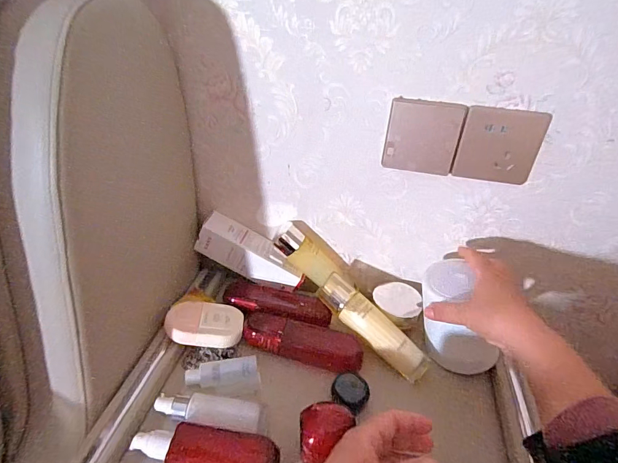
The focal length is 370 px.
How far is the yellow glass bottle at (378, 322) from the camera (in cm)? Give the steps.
Edges: (324, 282), (424, 373)
True size ≈ 18.5 cm
Size in pixels = √((424 - 324)² + (373 - 282)²) = 135 px
Depth = focal length · true size / size in pixels = 370 · 18.5 / 135 = 50.7 cm
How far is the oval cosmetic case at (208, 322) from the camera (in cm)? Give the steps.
Edges: (164, 321), (243, 329)
True size ≈ 11.2 cm
Size in pixels = √((243 - 164)² + (329 - 321)²) = 79 px
Depth = focal length · true size / size in pixels = 370 · 11.2 / 79 = 52.5 cm
